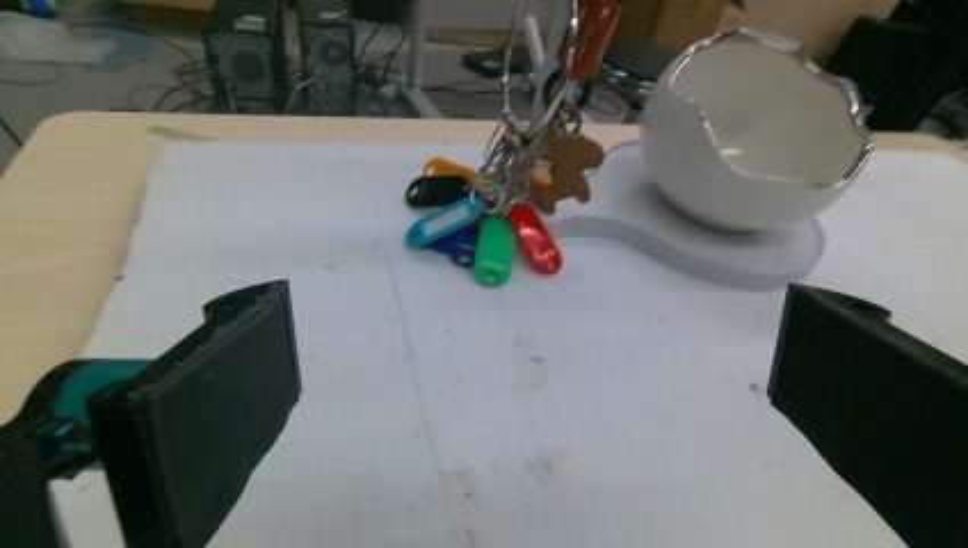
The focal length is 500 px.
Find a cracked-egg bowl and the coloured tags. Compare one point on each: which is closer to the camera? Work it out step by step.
Cracked-egg bowl: at (754, 142), depth ≈ 37.3 cm
Coloured tags: at (485, 234), depth ≈ 28.9 cm
Comparison: 28.9 < 37.3
Closer: coloured tags
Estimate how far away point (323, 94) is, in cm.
155.9
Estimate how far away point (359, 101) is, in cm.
179.9
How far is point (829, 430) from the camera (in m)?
0.08
